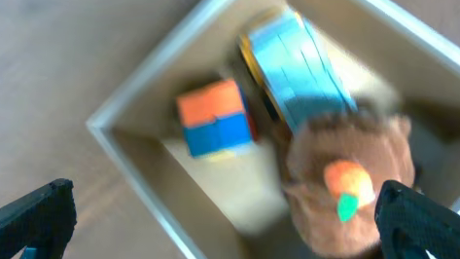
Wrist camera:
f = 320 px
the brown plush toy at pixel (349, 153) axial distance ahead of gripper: 64 mm
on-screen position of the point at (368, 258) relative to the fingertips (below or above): below
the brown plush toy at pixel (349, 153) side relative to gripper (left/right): right
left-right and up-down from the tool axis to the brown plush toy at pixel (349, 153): right by 69 mm; down by 34 mm
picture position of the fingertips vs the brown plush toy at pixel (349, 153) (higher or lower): lower
